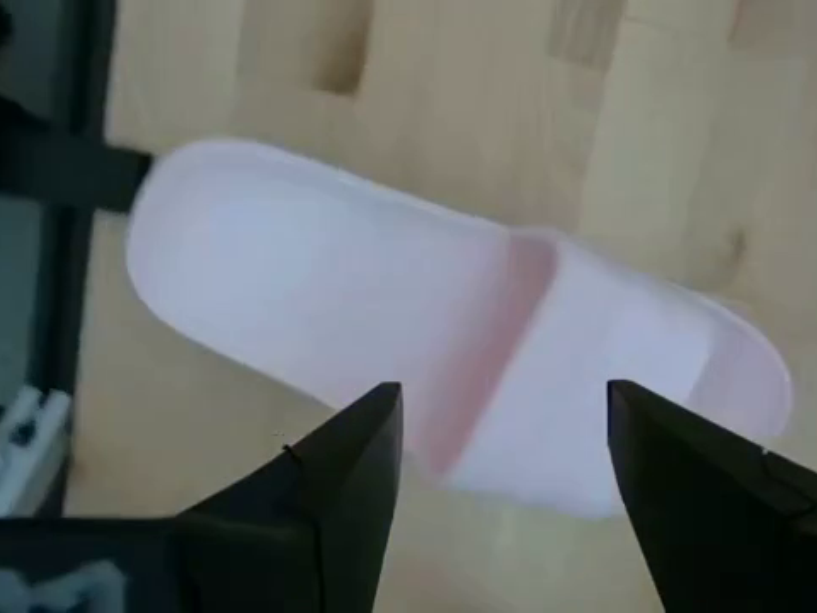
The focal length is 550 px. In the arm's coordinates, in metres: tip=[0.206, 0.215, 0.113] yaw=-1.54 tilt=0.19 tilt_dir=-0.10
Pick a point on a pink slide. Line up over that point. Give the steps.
Pink slide: at (354, 288)
Where the gripper would land: (476, 326)
Error right in the picture ≈ -0.042 m
Error up in the picture ≈ 0.011 m
Picture right, in the arm's axes = (cos(yaw), sin(yaw)) = (cos(-1.54), sin(-1.54)) = (0.031, -1.000)
Picture up, in the arm's axes = (-sin(yaw), cos(yaw)) = (1.000, 0.031)
Move = error right * picture right + error up * picture up = -0.042 * (0.031, -1.000) + 0.011 * (1.000, 0.031) = (0.010, 0.042) m
Target = tip + move = (0.206, 0.215) + (0.010, 0.042) = (0.216, 0.257) m
Distance to move = sqrt(0.010^2 + 0.042^2) = 0.043 m
Lined up to begin with (within 0.02 m)? 0.043 >= 0.02, so no
